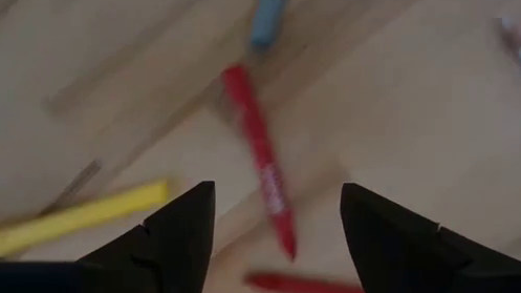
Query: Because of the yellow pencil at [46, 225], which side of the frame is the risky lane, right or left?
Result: Left
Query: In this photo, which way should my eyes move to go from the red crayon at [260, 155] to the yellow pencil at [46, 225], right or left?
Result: Left
